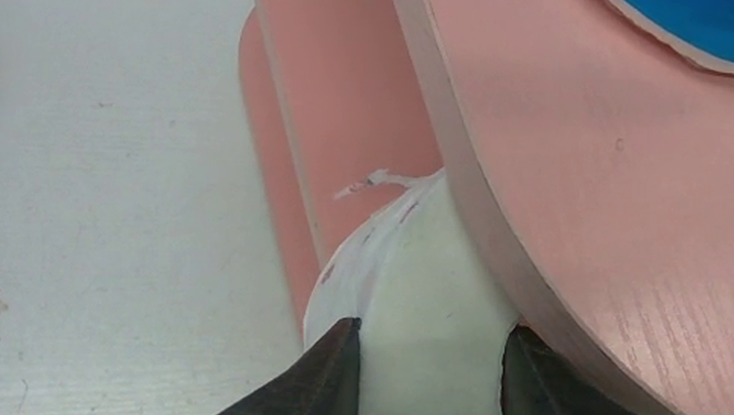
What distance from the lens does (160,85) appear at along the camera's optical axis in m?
0.51

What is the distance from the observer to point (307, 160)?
0.942 ft

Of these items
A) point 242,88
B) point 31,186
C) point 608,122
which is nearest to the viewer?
point 608,122

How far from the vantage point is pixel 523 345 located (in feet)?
0.38

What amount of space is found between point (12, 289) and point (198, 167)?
0.14m

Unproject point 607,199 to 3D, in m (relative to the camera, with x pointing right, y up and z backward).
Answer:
(0.045, 0.001, -0.121)

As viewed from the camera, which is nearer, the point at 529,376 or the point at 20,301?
the point at 529,376

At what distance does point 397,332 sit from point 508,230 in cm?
3.0

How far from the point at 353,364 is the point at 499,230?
0.04 metres

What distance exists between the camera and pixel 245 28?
528 mm

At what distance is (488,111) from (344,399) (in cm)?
5.9

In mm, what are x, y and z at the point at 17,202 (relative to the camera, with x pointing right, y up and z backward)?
(-229, 2, -463)

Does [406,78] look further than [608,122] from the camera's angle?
Yes

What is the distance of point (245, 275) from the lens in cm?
46.9

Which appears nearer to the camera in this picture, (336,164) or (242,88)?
(336,164)

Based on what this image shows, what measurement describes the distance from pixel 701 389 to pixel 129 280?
40.9 cm

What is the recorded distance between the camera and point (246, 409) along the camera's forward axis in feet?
0.30

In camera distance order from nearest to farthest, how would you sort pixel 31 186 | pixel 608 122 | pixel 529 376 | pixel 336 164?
pixel 529 376 < pixel 608 122 < pixel 336 164 < pixel 31 186

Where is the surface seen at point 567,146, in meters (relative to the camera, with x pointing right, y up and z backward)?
(0.038, 0.012, -0.123)

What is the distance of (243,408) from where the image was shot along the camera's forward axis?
9.3 centimetres

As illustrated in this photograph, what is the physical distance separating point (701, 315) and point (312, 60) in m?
0.22

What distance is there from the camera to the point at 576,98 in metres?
0.13

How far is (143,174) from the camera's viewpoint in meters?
0.48
